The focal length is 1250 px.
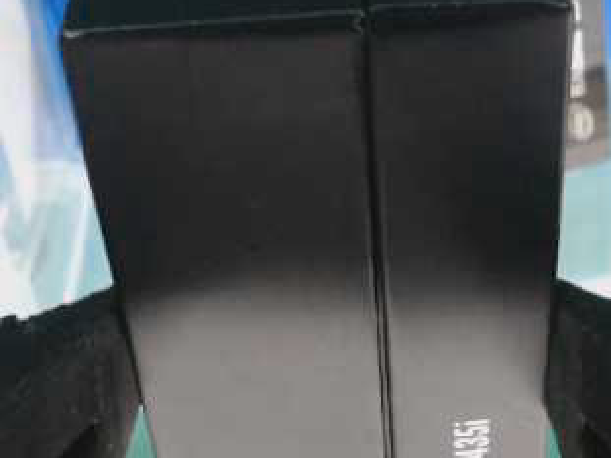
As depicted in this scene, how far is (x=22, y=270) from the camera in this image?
32.1cm

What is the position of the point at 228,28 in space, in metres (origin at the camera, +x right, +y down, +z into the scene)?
(-0.008, -0.020, 0.125)

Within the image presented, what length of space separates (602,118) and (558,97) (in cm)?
24.9

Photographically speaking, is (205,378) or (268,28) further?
(205,378)

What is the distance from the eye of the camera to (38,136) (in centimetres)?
36.7

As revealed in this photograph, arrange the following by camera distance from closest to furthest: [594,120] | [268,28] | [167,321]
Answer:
[268,28] → [167,321] → [594,120]

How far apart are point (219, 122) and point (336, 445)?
0.167 feet

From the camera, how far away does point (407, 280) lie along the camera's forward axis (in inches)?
5.74

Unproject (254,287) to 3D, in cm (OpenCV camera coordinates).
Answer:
(-0.6, 0.7, 14.6)

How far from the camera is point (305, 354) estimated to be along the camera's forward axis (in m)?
0.152

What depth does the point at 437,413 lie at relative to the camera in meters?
0.159

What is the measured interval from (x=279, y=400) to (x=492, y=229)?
36mm

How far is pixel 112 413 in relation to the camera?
0.498 ft

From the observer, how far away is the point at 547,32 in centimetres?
12.6

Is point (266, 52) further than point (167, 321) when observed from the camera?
No

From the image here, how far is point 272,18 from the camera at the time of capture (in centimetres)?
12.5

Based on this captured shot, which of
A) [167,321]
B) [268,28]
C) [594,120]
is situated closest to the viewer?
[268,28]

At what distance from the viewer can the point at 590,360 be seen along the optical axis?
0.446ft

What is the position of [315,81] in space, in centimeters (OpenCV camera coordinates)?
(0.1, -1.5, 12.9)

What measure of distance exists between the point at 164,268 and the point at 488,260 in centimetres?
3.7

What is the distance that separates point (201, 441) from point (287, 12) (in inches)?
2.42

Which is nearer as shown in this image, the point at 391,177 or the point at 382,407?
the point at 391,177
